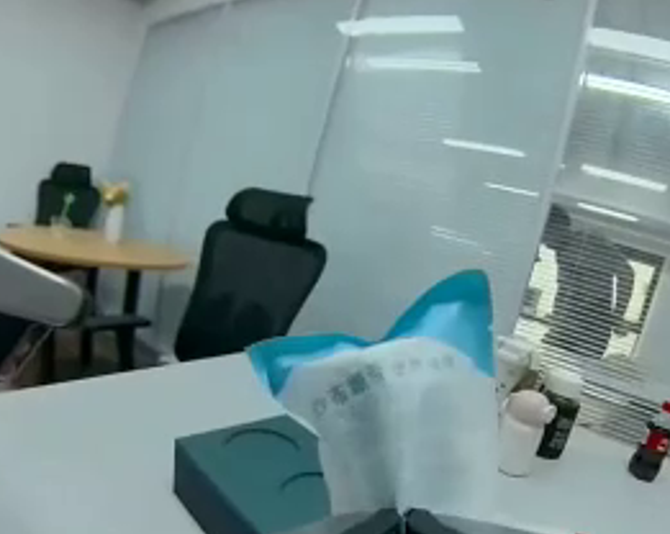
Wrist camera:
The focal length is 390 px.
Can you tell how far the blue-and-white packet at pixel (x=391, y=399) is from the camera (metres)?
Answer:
~0.111 m
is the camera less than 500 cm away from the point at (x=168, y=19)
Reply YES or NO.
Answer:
YES
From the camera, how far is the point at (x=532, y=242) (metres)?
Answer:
~1.272 m
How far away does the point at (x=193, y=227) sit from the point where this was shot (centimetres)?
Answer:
~234.1 cm
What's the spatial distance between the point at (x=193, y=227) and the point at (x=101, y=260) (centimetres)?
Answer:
~84.8 cm
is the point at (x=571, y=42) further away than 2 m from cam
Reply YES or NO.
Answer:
NO
